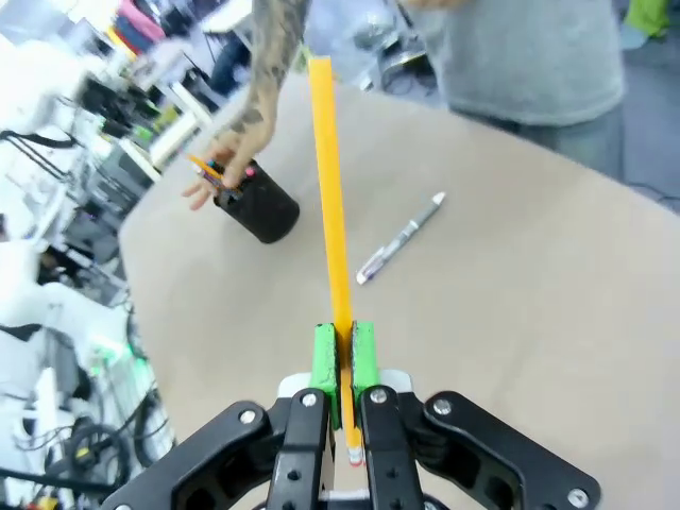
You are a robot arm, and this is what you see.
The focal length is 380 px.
(1) is the point at (x=390, y=129) more distant from the lens than the point at (x=73, y=316)
Solution: No.
(2) quick check: the point at (x=83, y=219) or the point at (x=590, y=372) closer to cam?
Solution: Looks like the point at (x=590, y=372).
(3) closer to camera: the point at (x=550, y=440) or the point at (x=270, y=357)?
Solution: The point at (x=550, y=440) is in front.
(4) Is the point at (x=247, y=444) less than 40 millimetres out from the lens?
Solution: No.
(5) Please give distance of the point at (x=590, y=372) from the point at (x=550, y=440). [mm]
Solution: Best guess: 66 millimetres.
